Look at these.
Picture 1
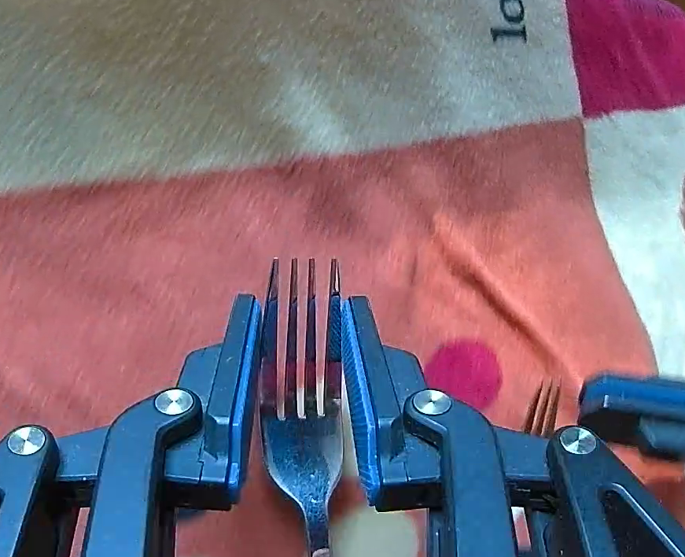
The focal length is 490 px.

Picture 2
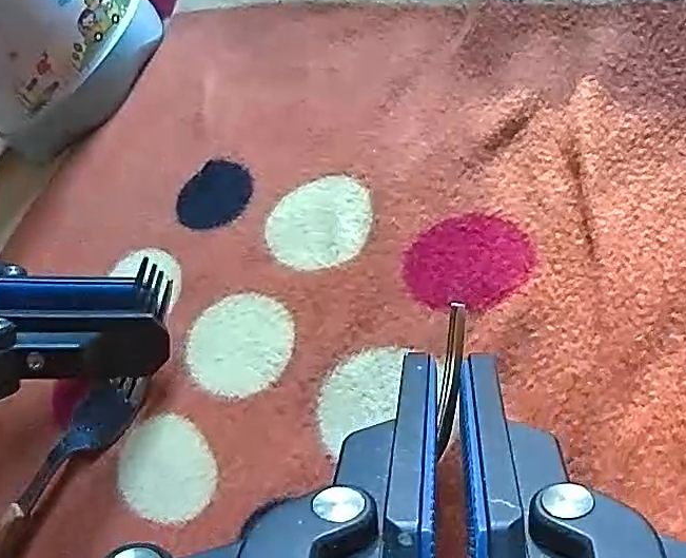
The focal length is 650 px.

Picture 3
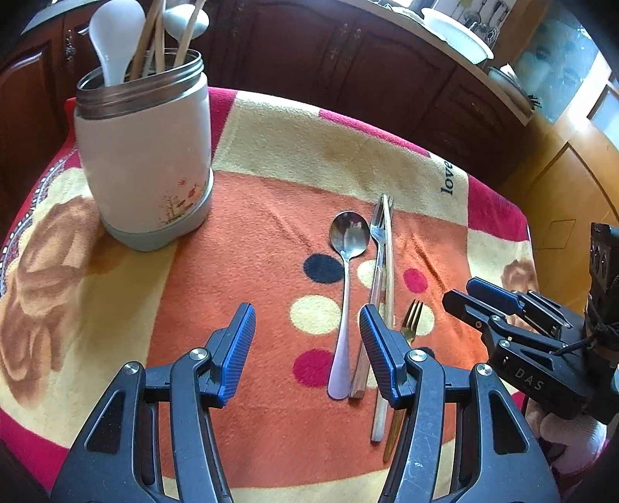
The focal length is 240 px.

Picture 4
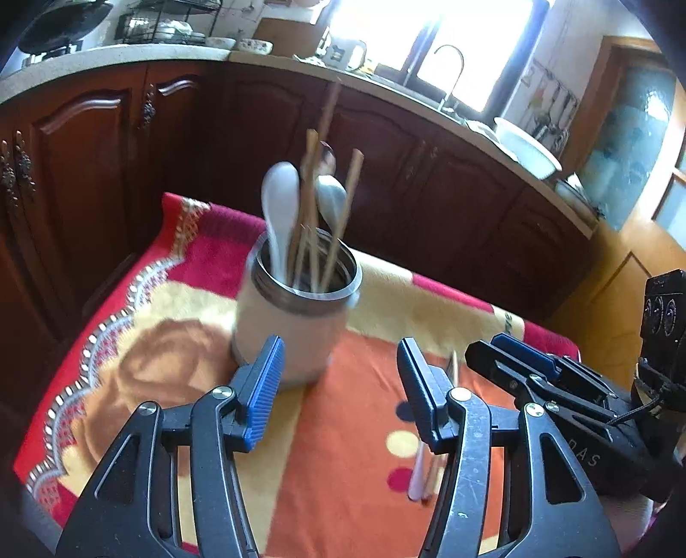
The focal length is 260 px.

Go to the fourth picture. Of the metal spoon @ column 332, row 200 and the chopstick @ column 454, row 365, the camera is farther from the chopstick.
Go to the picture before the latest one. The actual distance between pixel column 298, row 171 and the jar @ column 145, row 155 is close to 16.0 centimetres.
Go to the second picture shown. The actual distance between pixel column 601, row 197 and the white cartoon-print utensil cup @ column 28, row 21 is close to 24.7 centimetres.
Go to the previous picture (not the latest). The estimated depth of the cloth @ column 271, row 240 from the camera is 19.8 centimetres.
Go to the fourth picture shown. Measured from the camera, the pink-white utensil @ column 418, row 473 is 21.5 centimetres away.
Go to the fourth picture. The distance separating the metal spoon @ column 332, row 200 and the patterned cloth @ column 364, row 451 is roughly 23.6 centimetres.
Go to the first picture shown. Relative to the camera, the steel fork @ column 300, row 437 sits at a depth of 12.5 centimetres.
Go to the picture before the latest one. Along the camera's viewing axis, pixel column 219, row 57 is 61.5 centimetres out.
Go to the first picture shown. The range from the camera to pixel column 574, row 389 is 17.8 centimetres.
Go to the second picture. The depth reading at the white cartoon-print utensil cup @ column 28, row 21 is 24.9 centimetres.
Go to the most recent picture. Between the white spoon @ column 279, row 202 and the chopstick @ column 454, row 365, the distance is 29.7 centimetres.
